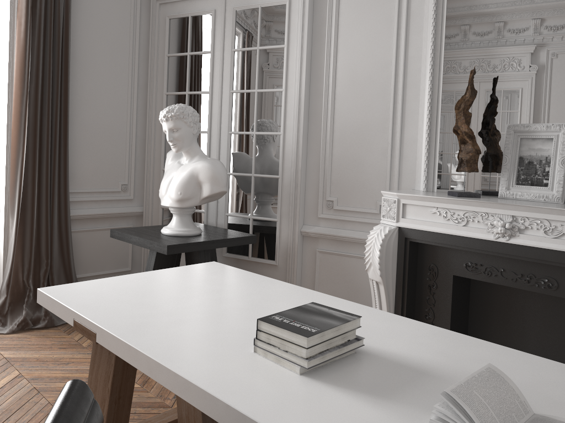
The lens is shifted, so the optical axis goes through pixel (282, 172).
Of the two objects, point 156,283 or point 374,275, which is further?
point 374,275

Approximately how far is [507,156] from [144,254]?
3108mm

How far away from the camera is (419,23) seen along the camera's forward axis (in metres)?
3.28

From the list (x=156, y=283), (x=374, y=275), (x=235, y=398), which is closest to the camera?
(x=235, y=398)

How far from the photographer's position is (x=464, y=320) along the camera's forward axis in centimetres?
295

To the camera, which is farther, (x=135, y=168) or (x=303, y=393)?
(x=135, y=168)

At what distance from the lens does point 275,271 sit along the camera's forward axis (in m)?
3.76

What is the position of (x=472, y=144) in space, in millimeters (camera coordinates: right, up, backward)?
(1085, 157, -2784)

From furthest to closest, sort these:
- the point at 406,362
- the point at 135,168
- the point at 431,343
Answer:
1. the point at 135,168
2. the point at 431,343
3. the point at 406,362

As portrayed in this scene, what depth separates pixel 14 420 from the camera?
7.70ft

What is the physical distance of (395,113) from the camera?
11.0ft

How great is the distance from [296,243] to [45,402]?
6.11 ft

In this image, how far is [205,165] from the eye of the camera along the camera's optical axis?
3.31 meters

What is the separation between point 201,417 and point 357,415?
97cm

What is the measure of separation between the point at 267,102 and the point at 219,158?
2.08 feet

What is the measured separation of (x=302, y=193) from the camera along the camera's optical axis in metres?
3.66

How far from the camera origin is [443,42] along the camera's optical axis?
3.12 metres

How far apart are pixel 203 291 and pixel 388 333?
0.79 metres

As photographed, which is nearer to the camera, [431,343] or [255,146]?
[431,343]

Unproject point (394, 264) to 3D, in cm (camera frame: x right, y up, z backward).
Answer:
(67, -55, -290)

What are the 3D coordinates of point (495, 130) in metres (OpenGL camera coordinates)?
(1.26, 0.25, -2.89)

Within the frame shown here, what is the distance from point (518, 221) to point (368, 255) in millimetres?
871

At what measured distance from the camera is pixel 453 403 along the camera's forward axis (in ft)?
3.36
